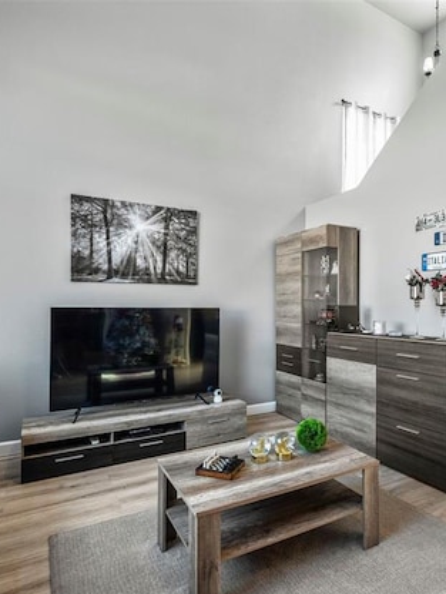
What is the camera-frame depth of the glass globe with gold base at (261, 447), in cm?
206.1
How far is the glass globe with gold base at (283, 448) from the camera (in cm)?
205.3
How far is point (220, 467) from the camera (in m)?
1.840
